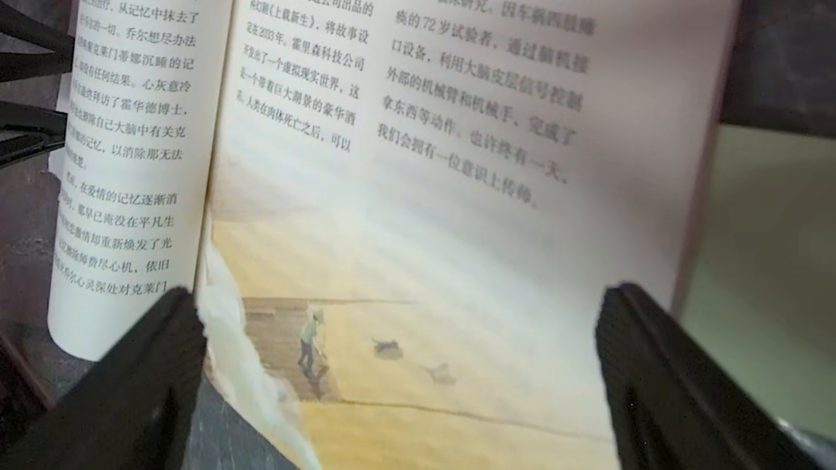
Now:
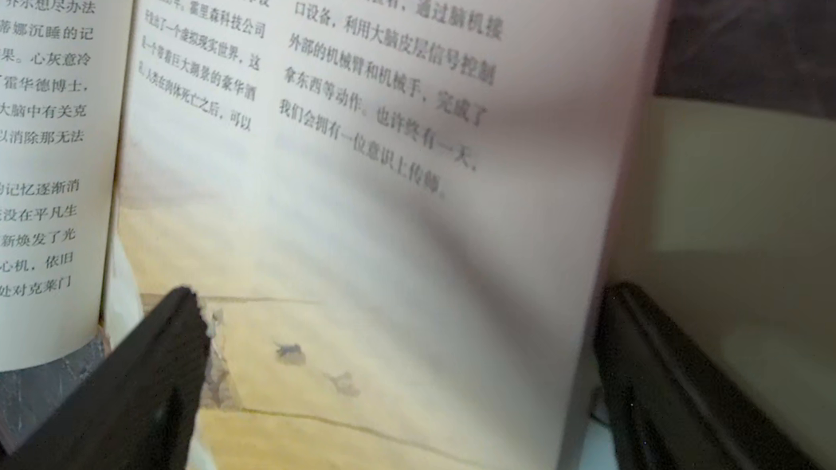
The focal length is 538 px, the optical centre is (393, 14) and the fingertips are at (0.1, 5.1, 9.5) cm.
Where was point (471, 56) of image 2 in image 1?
[559, 87]
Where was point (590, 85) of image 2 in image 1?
[666, 112]
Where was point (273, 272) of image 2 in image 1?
[371, 276]
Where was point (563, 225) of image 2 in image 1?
[647, 227]
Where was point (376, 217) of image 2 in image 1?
[470, 225]
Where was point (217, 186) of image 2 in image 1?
[319, 200]
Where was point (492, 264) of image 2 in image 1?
[582, 264]
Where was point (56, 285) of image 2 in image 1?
[154, 288]
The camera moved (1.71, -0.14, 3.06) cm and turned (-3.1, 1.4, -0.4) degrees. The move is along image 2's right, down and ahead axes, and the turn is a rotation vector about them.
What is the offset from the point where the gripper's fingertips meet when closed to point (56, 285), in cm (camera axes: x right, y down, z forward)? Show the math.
Same point in image 1: (154, 288)
Lens distortion: small
With the camera's turn undone = (154, 288) rotated by (3.1, -1.4, 0.4) degrees = (143, 253)
Parallax in x = 143 - 56 = 87 px
Pixels from centre = 143 - 393 = -250 px
Depth = (focal length * move right - pixels from centre * move ahead) / parallax = (538 * 1.71 - (-250) * 3.06) / 87 = (919.98 - (-765)) / 87 = 1684.98 / 87 = 19.4 cm
Right of the camera ≈ -12.2 cm
Down from the camera ≈ 9.1 cm
Offset = (right, down, depth) - fingertips = (-12.2, 9.1, 19.4) - (0.1, 5.1, 9.5) = (-12.3, 4.0, 9.9) cm
Between the fingers? no
